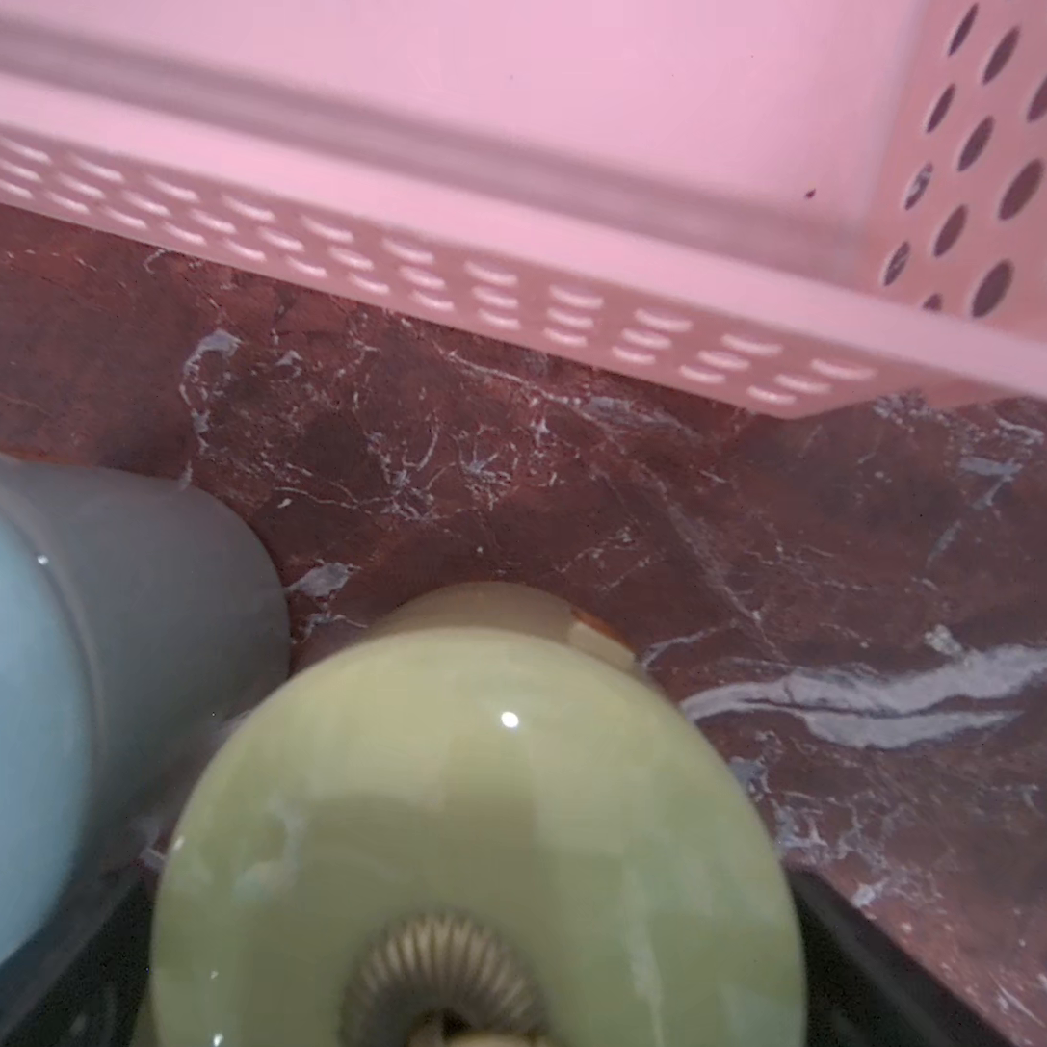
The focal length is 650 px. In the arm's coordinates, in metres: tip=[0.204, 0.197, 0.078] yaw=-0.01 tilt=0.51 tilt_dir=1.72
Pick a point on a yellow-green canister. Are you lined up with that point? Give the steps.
Yellow-green canister: pixel (476, 767)
Going straight down, the gripper lands at: (456, 905)
Error right in the image ~ 0.004 m
Error up in the image ~ 0.026 m
Image right, in the arm's axes = (cos(yaw), sin(yaw)) = (cos(-0.01), sin(-0.01)) = (1.000, -0.010)
Image up, in the arm's axes = (-sin(yaw), cos(yaw)) = (0.010, 1.000)
Move = error right * image right + error up * image up = 0.004 * (1.000, -0.010) + 0.026 * (0.010, 1.000) = (0.004, 0.026) m
New position = tip + move = (0.204, 0.197) + (0.004, 0.026) = (0.208, 0.223) m
Distance to move = sqrt(0.004**2 + 0.026**2) = 0.026 m
Lined up (within 0.02 m)? 0.026 >= 0.02, so no
